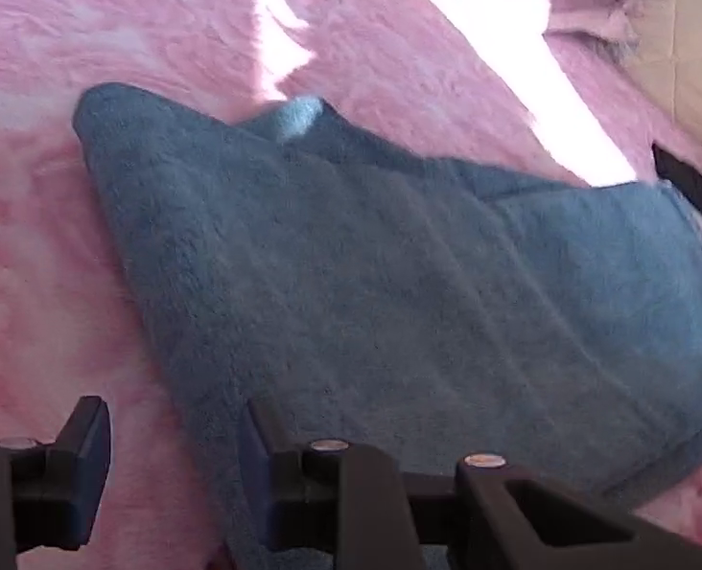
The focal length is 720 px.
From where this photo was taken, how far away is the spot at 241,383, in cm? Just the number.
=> 19.5
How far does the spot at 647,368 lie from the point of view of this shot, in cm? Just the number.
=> 36.7
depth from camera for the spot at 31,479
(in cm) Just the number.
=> 9.3
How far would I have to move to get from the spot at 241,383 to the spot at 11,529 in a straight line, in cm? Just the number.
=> 12.3
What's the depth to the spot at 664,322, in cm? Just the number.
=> 41.3
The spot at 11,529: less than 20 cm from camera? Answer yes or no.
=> Yes.
